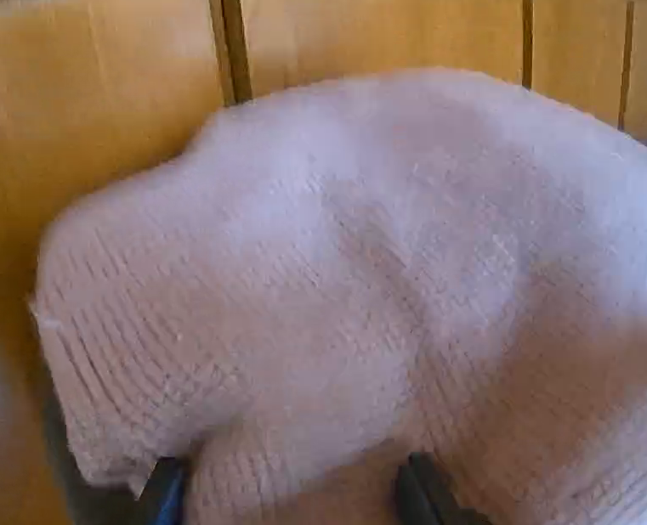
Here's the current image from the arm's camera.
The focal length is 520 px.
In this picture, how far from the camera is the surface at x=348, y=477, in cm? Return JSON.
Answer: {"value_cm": 10.7}
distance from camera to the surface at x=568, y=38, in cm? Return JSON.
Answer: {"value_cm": 62.9}
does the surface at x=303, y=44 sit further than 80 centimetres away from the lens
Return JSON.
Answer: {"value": false}
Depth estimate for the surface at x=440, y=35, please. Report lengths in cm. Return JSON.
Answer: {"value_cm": 48.1}
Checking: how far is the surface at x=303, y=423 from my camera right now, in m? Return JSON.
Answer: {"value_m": 0.115}
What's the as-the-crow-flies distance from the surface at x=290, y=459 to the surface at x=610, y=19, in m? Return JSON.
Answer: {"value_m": 0.879}
